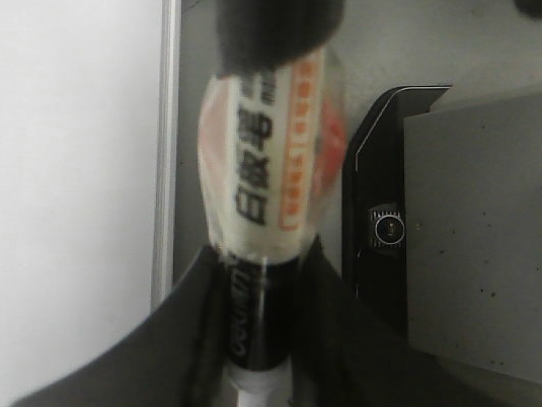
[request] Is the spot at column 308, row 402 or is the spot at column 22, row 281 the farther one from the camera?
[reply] The spot at column 22, row 281.
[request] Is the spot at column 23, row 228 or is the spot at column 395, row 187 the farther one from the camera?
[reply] The spot at column 395, row 187.
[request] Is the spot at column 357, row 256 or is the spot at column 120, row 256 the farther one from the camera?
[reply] The spot at column 357, row 256.
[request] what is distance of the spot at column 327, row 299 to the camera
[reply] 0.094 m.
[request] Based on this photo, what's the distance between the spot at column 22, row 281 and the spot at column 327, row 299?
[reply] 0.244 m.
